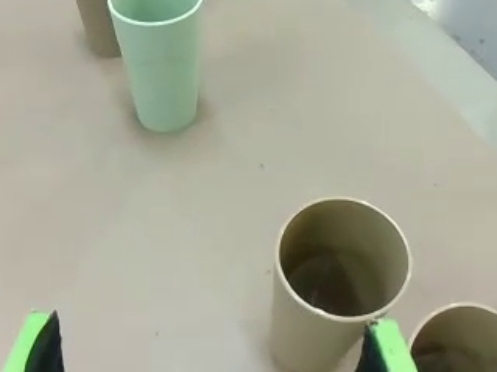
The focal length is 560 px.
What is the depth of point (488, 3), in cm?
216.4
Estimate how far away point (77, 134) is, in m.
0.616
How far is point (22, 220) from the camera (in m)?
0.551
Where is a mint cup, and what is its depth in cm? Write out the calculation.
Position in the image: (155, 5)
Endpoints: (120, 50), (198, 50)
Size in pixels = 198 - 120 = 78 px
Physical size ~ 7.4 cm
Distance from the camera = focal length * physical size / size in pixels = 560 * 7.4 / 78 = 53.1 cm
